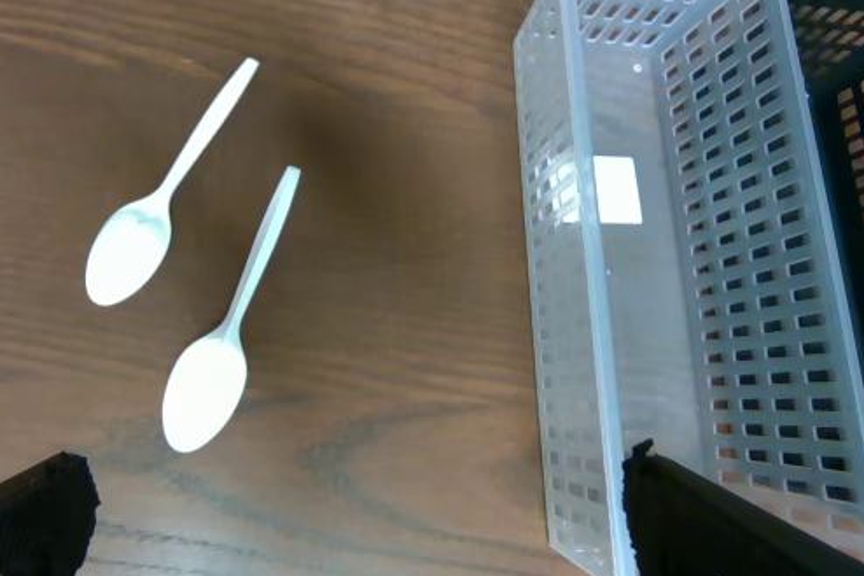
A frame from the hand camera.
Which side of the fingers is the black basket at (849,11) on, and how far over (mm)? Count right as positive.
301
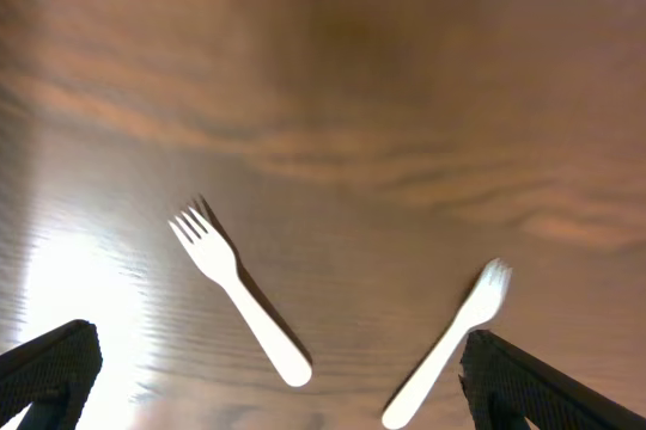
Which side of the fingers is the fork at (207,249) on, and how far over (mm)? Count right as positive.
-50
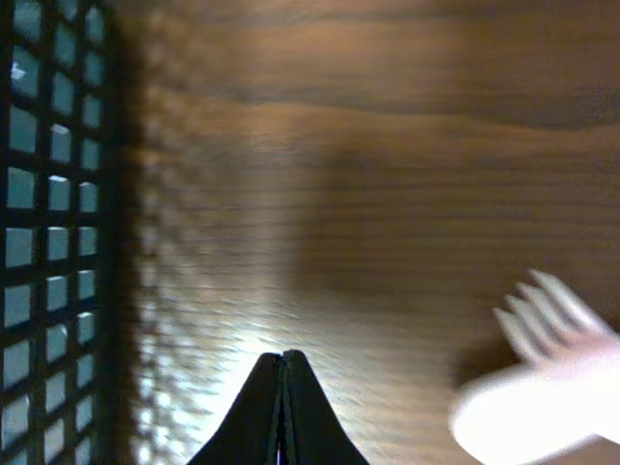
Which side of the fingers is the white fork at (590,386) on, and how far over (mm)? Use signs: + is right.
95
